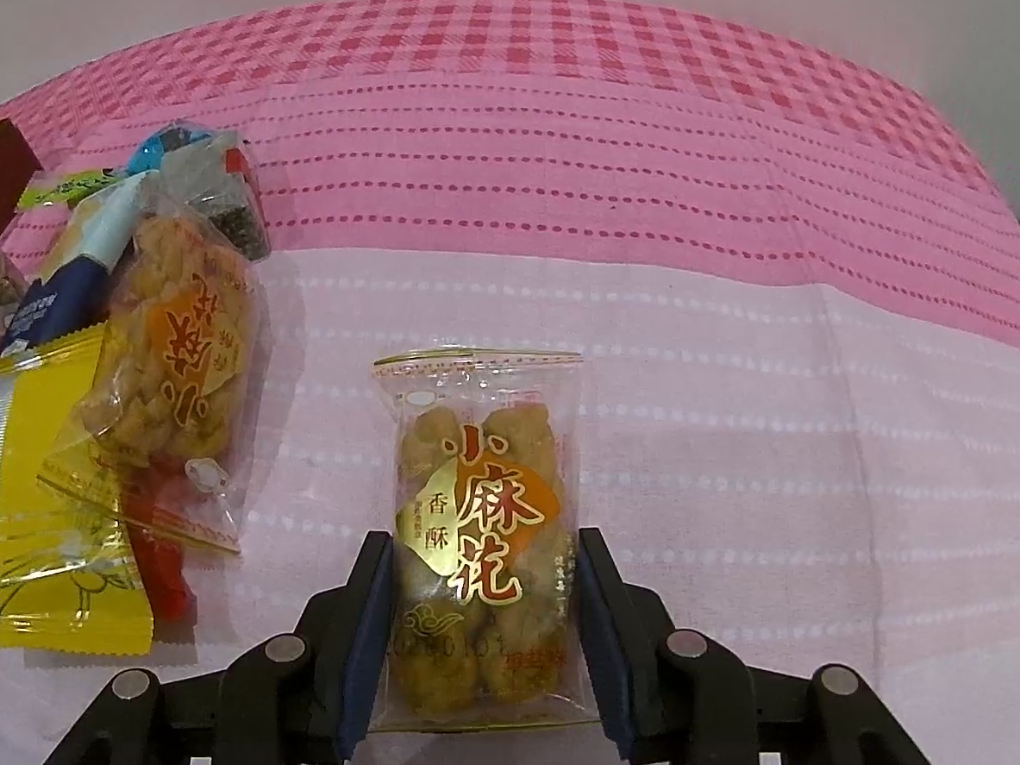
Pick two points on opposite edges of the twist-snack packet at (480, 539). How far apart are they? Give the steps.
Real size: about 3.7 cm
Opposite edges: (396, 539), (573, 539)
Apparent size = 573 - 396 = 177 px
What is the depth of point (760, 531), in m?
0.126
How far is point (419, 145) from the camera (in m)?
0.201
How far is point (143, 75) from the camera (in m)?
0.276
